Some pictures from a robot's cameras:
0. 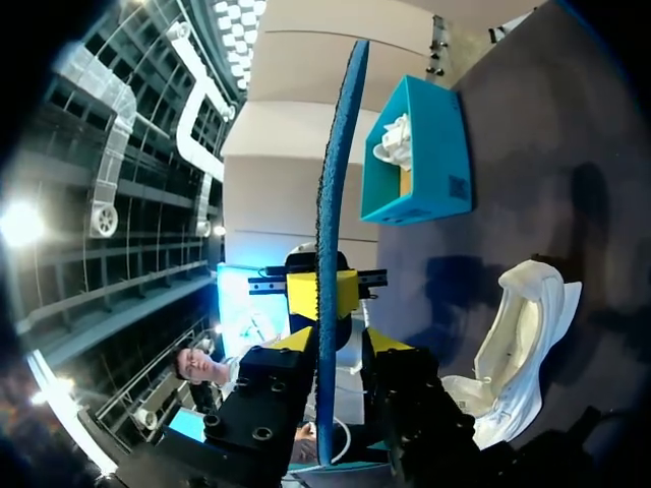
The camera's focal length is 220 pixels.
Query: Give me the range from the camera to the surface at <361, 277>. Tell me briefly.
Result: About 0.20 m from the camera.
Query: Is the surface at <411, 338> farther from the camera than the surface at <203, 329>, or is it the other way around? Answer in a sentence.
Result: The surface at <203, 329> is further away.
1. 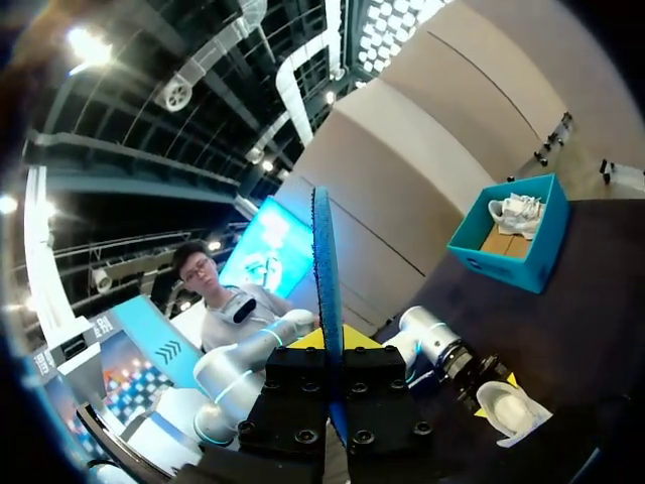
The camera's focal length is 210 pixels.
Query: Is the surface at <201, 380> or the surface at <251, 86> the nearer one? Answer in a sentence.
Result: I'd say the surface at <201, 380>.
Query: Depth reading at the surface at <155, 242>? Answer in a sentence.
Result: It's about 4.62 m away.
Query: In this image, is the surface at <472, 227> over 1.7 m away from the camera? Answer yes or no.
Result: No.
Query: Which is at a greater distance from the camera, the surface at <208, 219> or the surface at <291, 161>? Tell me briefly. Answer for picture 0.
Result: The surface at <208, 219>, I'd say.
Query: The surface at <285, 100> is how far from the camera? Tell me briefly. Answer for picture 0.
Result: 1.67 m or so.
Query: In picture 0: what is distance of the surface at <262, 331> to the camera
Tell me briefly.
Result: Roughly 1.71 m.
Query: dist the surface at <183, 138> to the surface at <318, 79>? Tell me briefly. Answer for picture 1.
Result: 4.68 m
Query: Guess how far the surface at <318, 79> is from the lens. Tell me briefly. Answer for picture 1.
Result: 5.47 m, roughly.
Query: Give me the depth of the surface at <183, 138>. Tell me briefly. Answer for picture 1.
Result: Close to 4.09 m.
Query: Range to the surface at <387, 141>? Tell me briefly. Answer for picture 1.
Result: 1.49 m or so.
